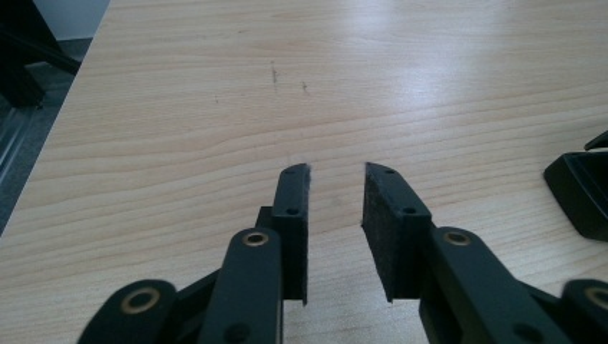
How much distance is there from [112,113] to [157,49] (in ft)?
0.269

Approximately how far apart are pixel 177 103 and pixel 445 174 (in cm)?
17.9

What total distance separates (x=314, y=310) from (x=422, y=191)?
0.282ft

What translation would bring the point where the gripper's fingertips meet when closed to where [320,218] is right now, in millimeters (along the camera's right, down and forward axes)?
(-2, 17, 45)

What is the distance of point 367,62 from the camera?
24.8 cm

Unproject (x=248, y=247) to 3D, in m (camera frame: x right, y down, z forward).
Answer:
(-0.012, 0.017, 0.069)

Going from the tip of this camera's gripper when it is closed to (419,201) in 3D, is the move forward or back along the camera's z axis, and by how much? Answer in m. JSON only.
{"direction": "back", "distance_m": 0.032}

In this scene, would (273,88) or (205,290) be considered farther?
(273,88)

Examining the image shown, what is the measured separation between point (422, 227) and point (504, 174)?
0.134 m

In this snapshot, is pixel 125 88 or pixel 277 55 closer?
pixel 125 88

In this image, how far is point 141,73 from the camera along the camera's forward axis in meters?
0.237

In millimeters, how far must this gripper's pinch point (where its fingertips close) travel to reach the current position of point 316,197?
54

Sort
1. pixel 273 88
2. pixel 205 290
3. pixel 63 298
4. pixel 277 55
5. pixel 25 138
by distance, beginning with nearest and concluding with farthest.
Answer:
pixel 205 290
pixel 63 298
pixel 273 88
pixel 277 55
pixel 25 138

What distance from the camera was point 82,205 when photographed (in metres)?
0.162

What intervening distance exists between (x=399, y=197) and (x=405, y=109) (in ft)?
0.476

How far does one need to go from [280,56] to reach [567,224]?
217 mm

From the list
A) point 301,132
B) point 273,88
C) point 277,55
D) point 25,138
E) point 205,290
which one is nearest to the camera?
point 205,290

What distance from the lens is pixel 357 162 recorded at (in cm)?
18.2

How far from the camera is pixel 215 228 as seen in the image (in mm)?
154

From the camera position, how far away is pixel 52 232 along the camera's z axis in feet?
0.497

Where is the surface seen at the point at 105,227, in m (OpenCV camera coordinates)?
(-0.099, 0.028, 0.154)

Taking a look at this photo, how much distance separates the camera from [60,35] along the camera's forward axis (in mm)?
1263

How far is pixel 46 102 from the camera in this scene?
115.0cm

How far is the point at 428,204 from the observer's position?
164 mm

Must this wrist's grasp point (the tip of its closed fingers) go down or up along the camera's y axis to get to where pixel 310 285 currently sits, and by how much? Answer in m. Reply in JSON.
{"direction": "down", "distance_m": 0.044}

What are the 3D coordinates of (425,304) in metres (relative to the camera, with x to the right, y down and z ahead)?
(0.029, 0.032, 0.073)

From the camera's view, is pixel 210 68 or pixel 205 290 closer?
pixel 205 290
